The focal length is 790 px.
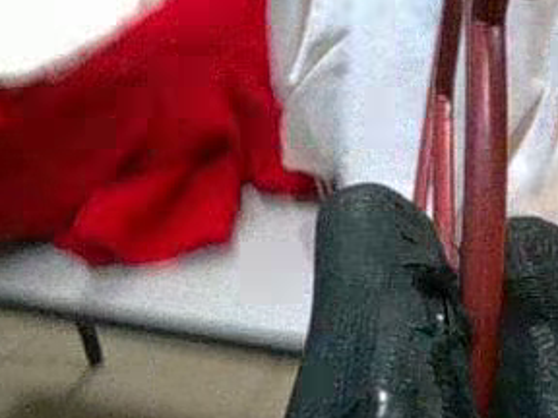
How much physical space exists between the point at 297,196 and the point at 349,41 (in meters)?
0.176

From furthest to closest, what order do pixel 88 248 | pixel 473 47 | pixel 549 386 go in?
pixel 88 248 → pixel 473 47 → pixel 549 386

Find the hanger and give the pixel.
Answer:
[479,132]

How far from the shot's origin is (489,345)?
0.226ft

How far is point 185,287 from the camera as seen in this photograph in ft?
1.386

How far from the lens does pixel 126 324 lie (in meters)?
0.408

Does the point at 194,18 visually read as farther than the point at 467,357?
Yes

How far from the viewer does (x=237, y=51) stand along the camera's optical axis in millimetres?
567

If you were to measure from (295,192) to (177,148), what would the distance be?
0.078m

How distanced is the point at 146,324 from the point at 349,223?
335mm

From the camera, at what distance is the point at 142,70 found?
51.5 cm

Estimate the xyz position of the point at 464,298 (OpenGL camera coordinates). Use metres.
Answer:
(0.017, -0.008, -0.071)

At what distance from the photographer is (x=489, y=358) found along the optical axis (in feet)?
0.224

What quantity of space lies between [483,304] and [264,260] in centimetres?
36.0

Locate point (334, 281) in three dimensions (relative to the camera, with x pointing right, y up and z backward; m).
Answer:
(0.005, -0.007, -0.073)

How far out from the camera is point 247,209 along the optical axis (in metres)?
0.483

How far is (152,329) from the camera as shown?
401 millimetres
